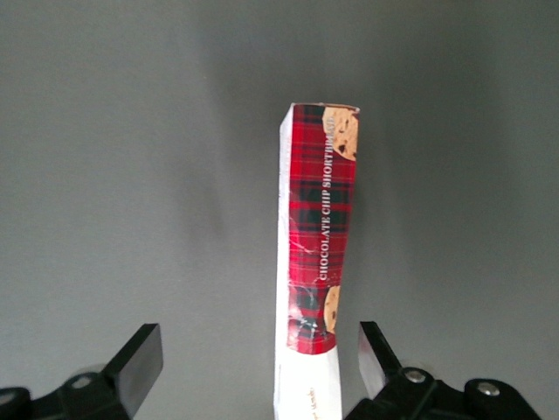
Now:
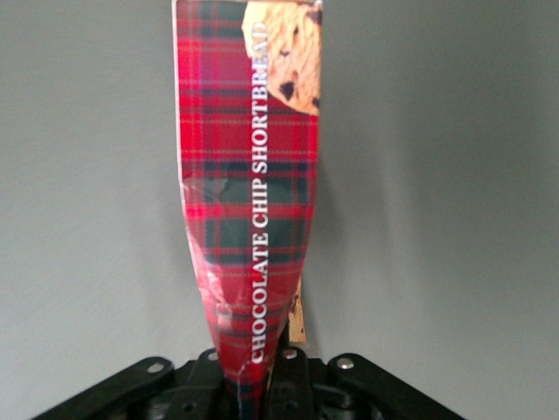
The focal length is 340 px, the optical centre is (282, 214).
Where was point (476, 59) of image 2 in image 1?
[438, 123]
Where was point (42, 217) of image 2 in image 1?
[129, 257]
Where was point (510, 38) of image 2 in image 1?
[462, 106]
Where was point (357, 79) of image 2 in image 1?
hidden
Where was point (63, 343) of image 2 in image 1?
hidden
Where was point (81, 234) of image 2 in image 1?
[156, 268]
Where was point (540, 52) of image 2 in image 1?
[485, 114]
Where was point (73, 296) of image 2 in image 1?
[152, 313]
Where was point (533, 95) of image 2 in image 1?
[483, 146]
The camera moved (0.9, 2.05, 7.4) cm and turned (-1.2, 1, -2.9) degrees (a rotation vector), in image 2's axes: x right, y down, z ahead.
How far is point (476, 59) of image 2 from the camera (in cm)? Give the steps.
In image 1: (438, 123)
Lens distortion: small
With the camera's turn undone = (438, 123) rotated by (1.2, -1, 2.9) degrees = (436, 124)
Parallax in y = 124 − 59 = 65 px
Pixels from centre = 124 − 214 = -90 px
Depth = (focal length × move down − pixels from centre × move ahead) ÷ parallax = (340 × 2.05 − (-90) × 7.4) ÷ 65 = (697 − (-666)) ÷ 65 = 1363 ÷ 65 = 21.0 cm
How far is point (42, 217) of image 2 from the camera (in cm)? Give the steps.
In image 1: (129, 257)
Lens distortion: small
With the camera's turn undone = (129, 257) rotated by (1.2, -1, 2.9) degrees = (120, 242)
Parallax in x = 120 − 42 = 78 px
Pixels from centre = 120 − 282 = -162 px
Depth = (focal length × move right − pixels from centre × move ahead) ÷ parallax = (340 × 0.9 − (-162) × 7.4) ÷ 78 = (306 − (-1198.8)) ÷ 78 = 1504.8 ÷ 78 = 19.3 cm
